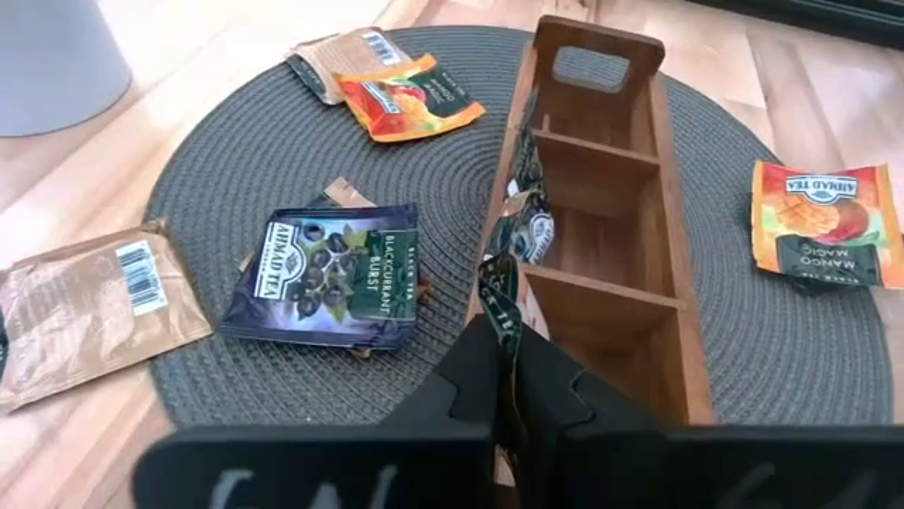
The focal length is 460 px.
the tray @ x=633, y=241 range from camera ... 21.6 cm
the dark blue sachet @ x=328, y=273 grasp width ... 7.2 cm
